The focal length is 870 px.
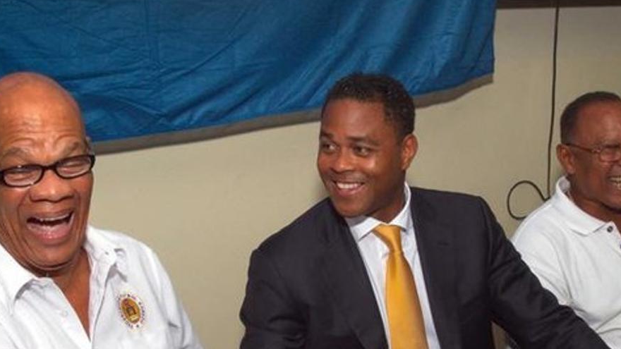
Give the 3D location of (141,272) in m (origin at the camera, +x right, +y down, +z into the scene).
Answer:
(-0.36, 0.21, 1.87)

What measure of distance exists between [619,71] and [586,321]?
1.61 meters

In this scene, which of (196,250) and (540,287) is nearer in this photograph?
(540,287)

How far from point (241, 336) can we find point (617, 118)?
1.34 metres

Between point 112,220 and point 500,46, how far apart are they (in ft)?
5.11

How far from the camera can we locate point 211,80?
242 centimetres

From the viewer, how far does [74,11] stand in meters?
2.18

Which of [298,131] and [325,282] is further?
[298,131]

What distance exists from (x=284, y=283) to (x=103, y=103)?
0.71 m

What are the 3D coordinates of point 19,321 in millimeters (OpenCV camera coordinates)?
(-527, 267, 1577)

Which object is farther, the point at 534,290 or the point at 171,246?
the point at 171,246

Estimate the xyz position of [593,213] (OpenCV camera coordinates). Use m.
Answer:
(0.77, 0.11, 2.37)

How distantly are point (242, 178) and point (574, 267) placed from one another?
1.03 metres

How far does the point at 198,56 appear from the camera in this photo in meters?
2.39

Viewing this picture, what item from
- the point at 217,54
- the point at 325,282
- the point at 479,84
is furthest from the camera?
the point at 479,84

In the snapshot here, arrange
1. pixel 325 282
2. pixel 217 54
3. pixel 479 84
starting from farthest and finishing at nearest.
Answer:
pixel 479 84, pixel 217 54, pixel 325 282

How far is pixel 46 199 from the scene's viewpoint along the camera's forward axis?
1.59 meters

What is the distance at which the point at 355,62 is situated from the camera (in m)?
2.67

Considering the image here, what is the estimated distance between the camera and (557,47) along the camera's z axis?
3340mm

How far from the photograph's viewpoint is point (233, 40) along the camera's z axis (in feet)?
8.00

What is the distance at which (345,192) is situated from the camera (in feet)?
6.63

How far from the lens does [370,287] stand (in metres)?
2.00

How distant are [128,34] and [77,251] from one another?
29.4 inches
